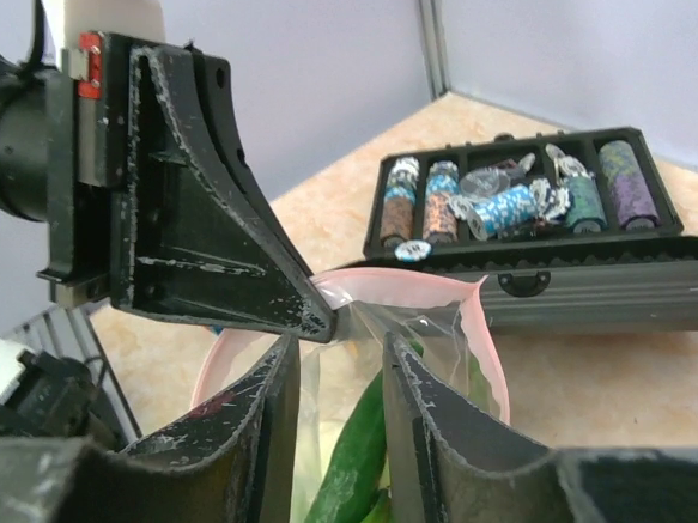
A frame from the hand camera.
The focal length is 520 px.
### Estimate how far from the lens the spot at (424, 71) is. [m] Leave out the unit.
0.970

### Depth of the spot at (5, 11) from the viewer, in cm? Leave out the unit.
57.9

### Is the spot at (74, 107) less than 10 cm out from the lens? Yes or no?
no

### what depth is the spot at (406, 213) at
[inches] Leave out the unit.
24.3

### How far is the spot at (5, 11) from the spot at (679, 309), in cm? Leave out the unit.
71.4

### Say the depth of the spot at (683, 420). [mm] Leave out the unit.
427

